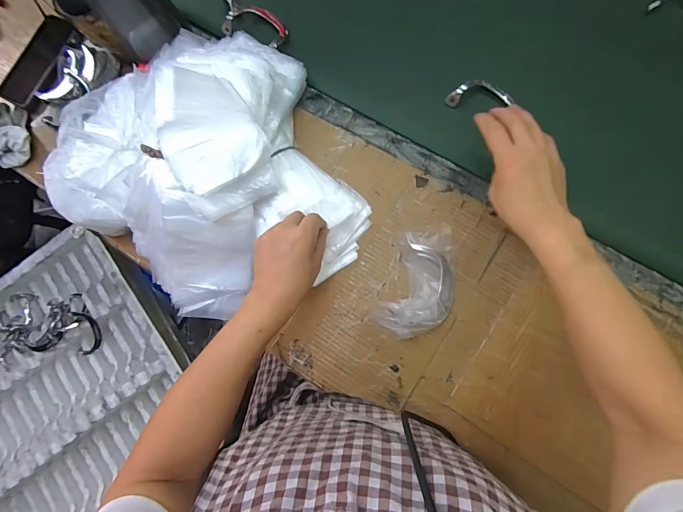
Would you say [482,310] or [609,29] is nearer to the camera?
[482,310]

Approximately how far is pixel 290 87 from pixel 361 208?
0.195 meters

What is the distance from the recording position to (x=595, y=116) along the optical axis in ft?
1.817

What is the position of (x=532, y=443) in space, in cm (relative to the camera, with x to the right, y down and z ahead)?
(23.1, 22.7, 43.1)

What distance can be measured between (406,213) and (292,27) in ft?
1.140

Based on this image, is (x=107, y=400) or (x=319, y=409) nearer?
(x=319, y=409)

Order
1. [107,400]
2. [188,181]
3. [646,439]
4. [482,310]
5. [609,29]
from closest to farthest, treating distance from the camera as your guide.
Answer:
[646,439], [188,181], [482,310], [609,29], [107,400]

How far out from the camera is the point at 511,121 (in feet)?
1.318

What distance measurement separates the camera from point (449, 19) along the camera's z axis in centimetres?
56.9

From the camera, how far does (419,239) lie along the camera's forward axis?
1.497 feet

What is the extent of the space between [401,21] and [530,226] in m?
0.416

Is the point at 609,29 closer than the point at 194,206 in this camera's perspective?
No

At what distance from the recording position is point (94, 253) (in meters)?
0.745

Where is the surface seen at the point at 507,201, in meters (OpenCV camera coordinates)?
(0.180, -0.060, 0.385)

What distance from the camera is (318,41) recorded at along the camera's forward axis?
1.844 feet

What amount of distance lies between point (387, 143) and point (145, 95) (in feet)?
1.063

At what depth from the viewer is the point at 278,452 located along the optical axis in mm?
279

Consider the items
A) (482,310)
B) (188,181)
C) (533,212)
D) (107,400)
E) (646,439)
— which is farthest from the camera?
(107,400)

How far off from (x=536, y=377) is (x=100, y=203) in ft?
1.980

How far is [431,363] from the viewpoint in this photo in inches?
18.05

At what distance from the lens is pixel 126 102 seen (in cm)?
46.6

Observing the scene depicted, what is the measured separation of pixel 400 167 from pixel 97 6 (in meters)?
0.418

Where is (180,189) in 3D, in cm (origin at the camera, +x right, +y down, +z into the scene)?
(-18.7, -7.7, 41.3)
